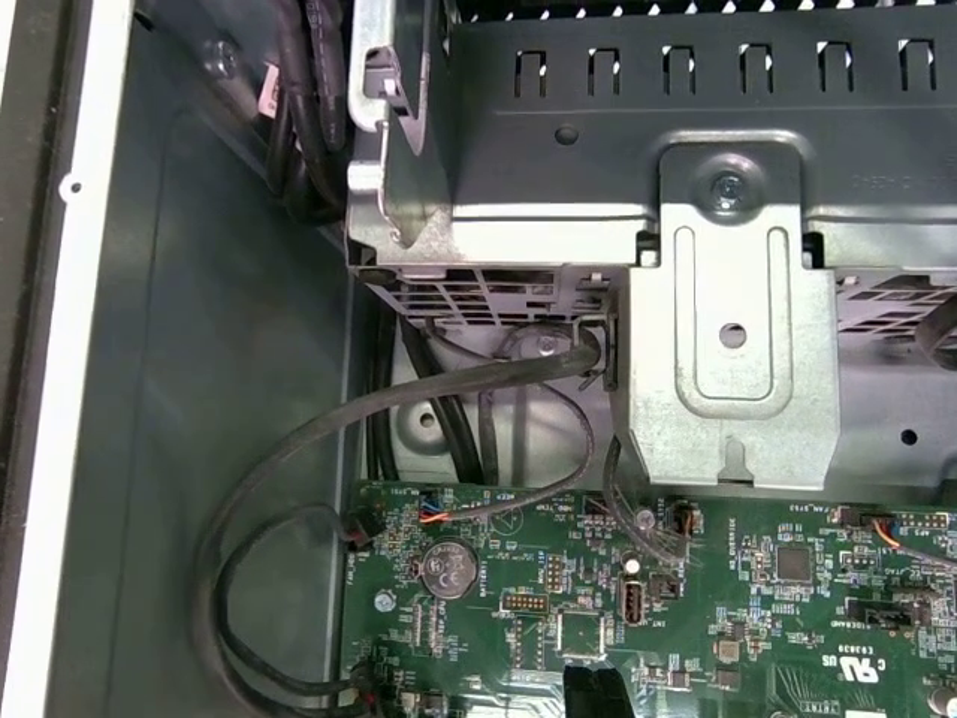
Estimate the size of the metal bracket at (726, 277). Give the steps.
Real size: about 7.7 cm
Opposite edges: (721, 144), (734, 480)
Size in pixels = sqrt((734 - 721)^2 + (480 - 144)^2) = 336 px
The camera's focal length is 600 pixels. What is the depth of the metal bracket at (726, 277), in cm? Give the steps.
Depth = focal length * real size / size in pixels = 600 * 7.7 / 336 = 13.8 cm
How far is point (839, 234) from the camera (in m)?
0.136
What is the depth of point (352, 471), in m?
0.217
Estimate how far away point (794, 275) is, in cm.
13.2
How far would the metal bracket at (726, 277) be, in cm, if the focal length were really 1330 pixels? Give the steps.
Depth = focal length * real size / size in pixels = 1330 * 7.7 / 336 = 30.5 cm
